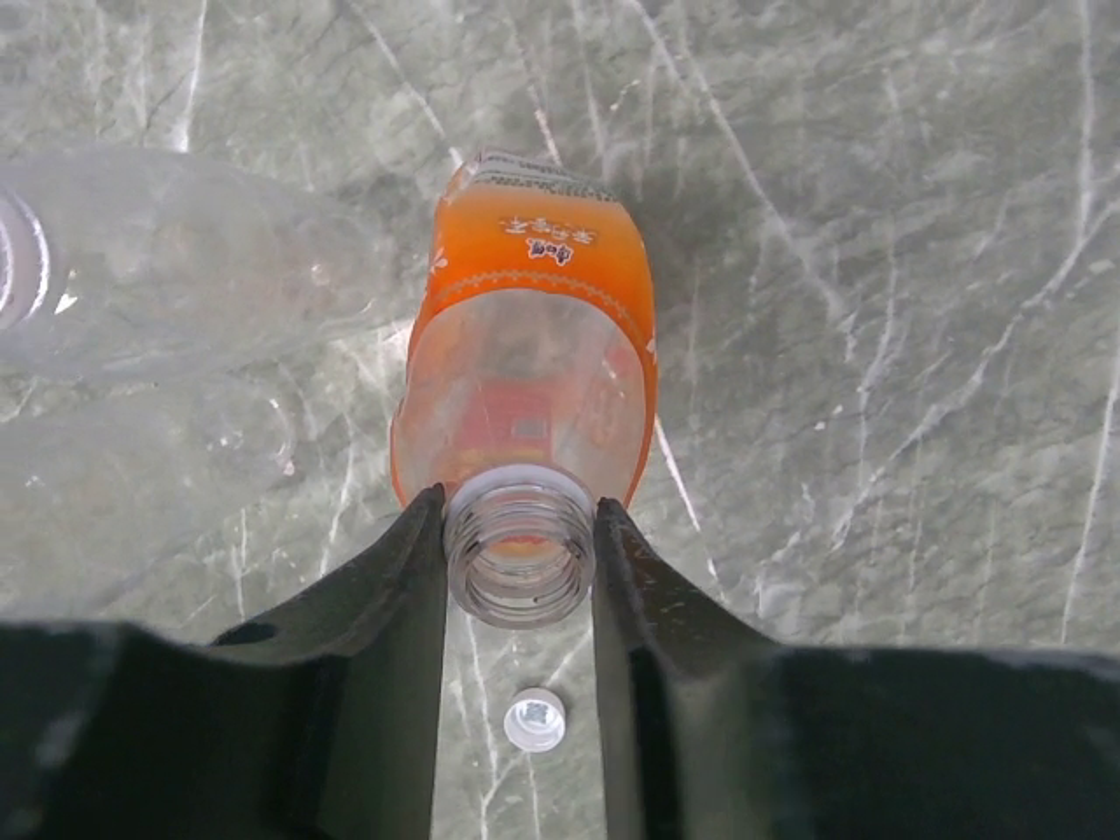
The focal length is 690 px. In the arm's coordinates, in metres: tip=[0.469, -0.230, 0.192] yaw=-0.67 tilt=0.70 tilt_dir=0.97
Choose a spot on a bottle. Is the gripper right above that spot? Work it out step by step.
Bottle: pixel (531, 392)
Where the gripper would land: (530, 505)
Gap right in the image ≈ -0.001 m
Gap up in the image ≈ 0.024 m
Image right, in the arm's axes = (cos(yaw), sin(yaw)) = (cos(-0.67), sin(-0.67)) = (0.784, -0.621)
Image up, in the arm's axes = (-sin(yaw), cos(yaw)) = (0.621, 0.784)
Move = gap right · image right + gap up · image up = -0.001 · (0.784, -0.621) + 0.024 · (0.621, 0.784) = (0.014, 0.019) m
New position = tip + move = (0.469, -0.230) + (0.014, 0.019) = (0.483, -0.211) m
Length of the move = √(0.014² + 0.019²) = 0.024 m
Lined up (within 0.02 m)? 0.024 ≥ 0.02, so no
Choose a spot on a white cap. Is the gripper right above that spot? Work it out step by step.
White cap: pixel (534, 721)
Where the gripper would land: (530, 505)
Gap right in the image ≈ -0.018 m
Gap up in the image ≈ -0.175 m
Image right, in the arm's axes = (cos(yaw), sin(yaw)) = (cos(-0.67), sin(-0.67)) = (0.784, -0.621)
Image up, in the arm's axes = (-sin(yaw), cos(yaw)) = (0.621, 0.784)
Move = gap right · image right + gap up · image up = -0.018 · (0.784, -0.621) + (-0.175) · (0.621, 0.784) = (-0.123, -0.126) m
New position = tip + move = (0.469, -0.230) + (-0.123, -0.126) = (0.346, -0.356) m
Length of the move = √((-0.123)² + (-0.126)²) = 0.176 m
Lined up (within 0.02 m)? 0.176 ≥ 0.02, so no
